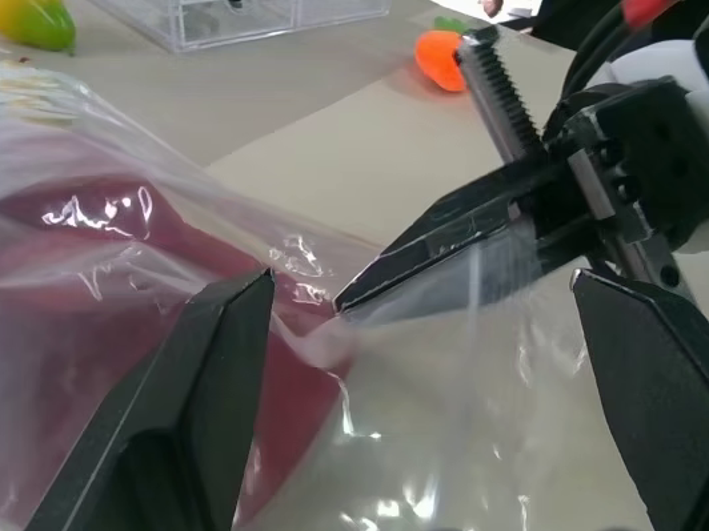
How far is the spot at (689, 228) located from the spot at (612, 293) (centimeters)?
Approximately 6.8 cm.
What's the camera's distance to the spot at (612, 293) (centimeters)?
Approximately 8.9 cm.
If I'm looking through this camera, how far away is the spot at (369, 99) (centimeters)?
Approximately 44.6 cm.
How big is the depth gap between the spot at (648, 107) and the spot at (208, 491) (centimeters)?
Approximately 5.8 cm.
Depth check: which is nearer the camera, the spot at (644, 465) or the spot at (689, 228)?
The spot at (644, 465).
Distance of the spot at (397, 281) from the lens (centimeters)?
Approximately 13.5 cm.
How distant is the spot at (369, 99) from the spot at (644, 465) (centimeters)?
Approximately 41.0 cm.
